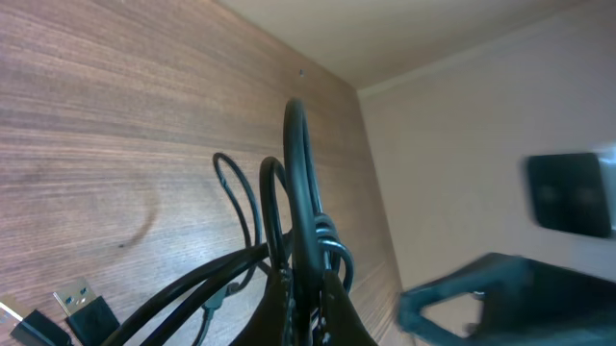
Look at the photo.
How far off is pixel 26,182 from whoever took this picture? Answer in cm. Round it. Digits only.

22

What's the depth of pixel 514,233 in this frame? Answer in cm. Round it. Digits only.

76

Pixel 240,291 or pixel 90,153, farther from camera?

pixel 240,291

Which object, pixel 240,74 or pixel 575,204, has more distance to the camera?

pixel 240,74

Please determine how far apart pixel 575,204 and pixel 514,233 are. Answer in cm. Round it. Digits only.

72

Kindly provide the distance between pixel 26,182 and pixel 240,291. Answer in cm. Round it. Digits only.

23

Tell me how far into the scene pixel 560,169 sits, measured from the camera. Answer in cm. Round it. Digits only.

16

